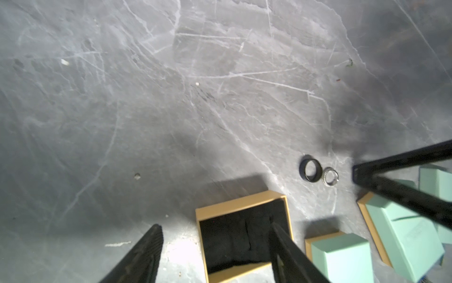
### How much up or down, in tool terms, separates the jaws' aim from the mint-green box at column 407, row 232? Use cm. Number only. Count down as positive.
5.5

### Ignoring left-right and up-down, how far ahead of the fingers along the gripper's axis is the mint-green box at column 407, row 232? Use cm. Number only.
3.9

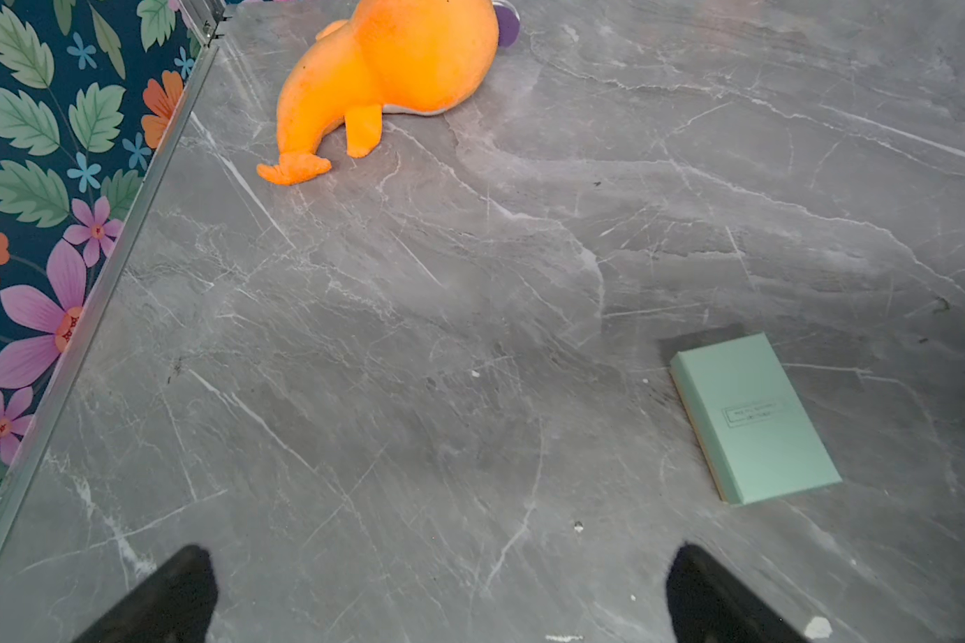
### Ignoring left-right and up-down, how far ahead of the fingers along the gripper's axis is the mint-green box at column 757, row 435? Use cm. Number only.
13.6

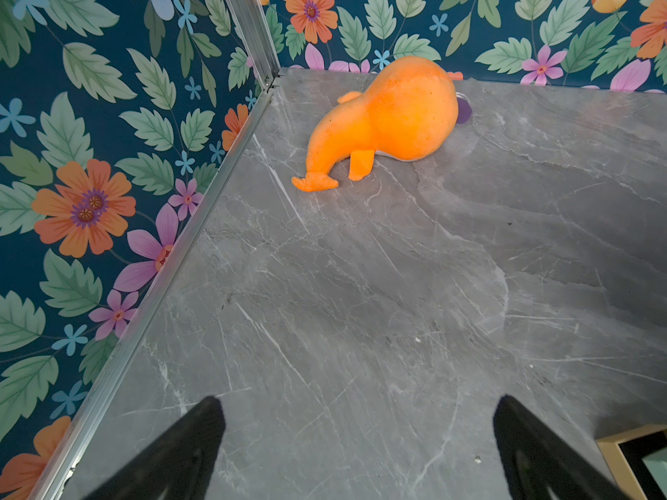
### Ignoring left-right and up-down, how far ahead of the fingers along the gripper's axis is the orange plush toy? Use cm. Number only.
29.3

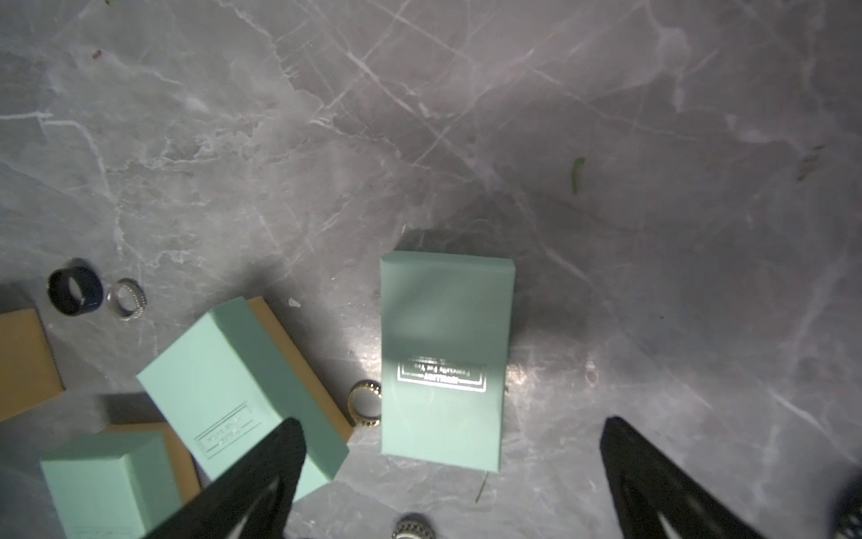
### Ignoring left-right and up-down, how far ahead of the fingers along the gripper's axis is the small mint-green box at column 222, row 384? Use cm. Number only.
2.5

